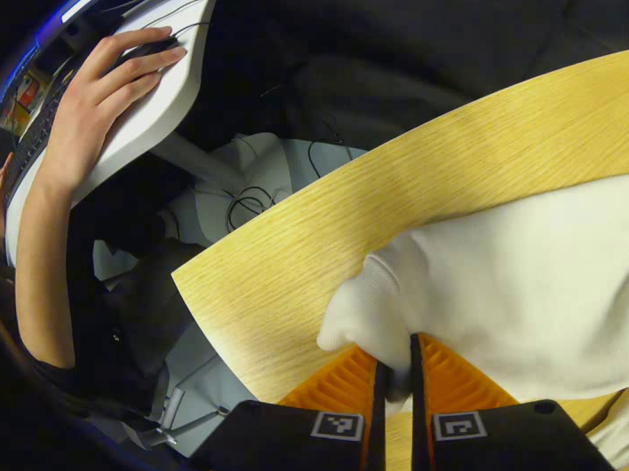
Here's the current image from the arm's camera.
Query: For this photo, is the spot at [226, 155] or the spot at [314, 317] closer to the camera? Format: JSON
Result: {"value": "spot at [314, 317]"}
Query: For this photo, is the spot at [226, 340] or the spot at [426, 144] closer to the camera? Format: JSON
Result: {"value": "spot at [426, 144]"}
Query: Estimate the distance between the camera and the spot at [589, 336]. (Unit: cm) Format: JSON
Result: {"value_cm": 9.9}
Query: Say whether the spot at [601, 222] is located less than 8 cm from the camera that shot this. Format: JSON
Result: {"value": false}
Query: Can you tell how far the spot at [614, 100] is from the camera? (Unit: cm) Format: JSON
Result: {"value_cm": 9.8}
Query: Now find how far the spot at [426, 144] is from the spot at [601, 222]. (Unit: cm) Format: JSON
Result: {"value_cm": 12.0}
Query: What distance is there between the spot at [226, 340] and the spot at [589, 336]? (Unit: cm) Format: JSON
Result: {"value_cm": 22.0}
